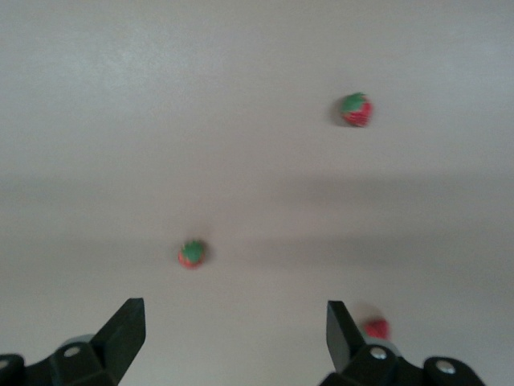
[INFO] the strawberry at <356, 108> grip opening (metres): 0.032
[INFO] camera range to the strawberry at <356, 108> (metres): 0.316
